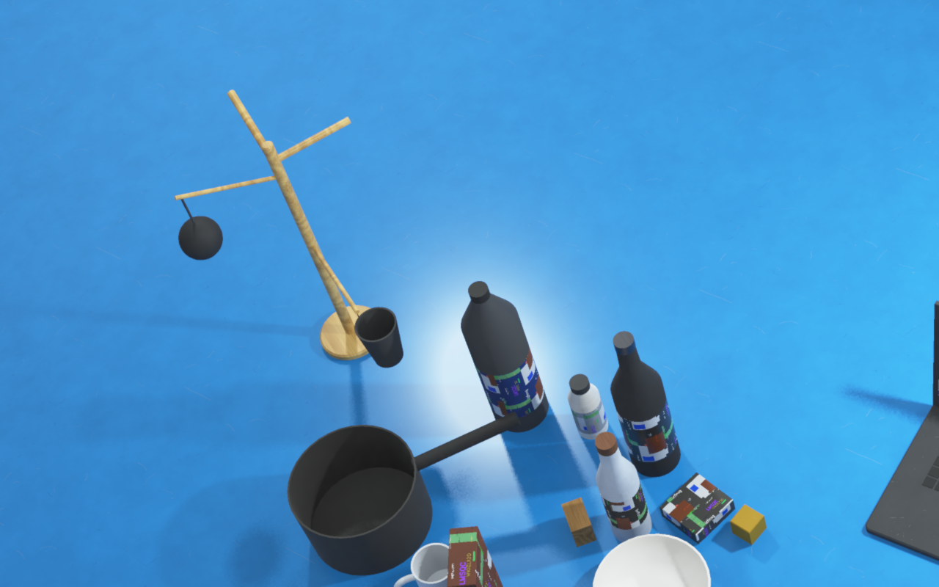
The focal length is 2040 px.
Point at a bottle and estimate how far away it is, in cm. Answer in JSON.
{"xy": [643, 412], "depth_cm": 292.9}
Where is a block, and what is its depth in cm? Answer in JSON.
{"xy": [579, 522], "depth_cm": 299.3}
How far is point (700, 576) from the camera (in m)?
2.916
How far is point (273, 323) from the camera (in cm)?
341.8
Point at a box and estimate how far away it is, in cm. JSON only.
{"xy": [697, 508], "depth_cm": 298.2}
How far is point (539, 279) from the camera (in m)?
3.346
